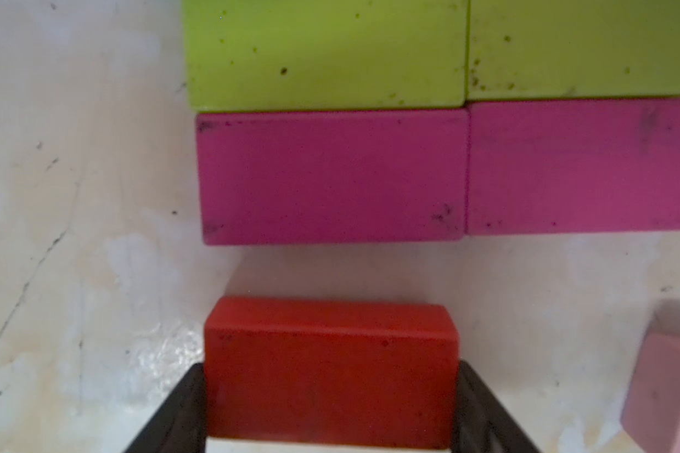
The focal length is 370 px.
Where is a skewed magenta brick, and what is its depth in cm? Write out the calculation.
Location: (326, 176)
Endpoints: (199, 179), (466, 174)
Span in the image = √((466 − 199)² + (179 − 174)²) = 267 px
True span ≈ 6.0 cm
Depth = focal length × true span ÷ span in the image = 370 × 6.0 ÷ 267 = 8.3 cm
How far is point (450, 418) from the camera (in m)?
0.09
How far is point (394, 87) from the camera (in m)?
0.08
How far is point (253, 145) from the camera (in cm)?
8.1
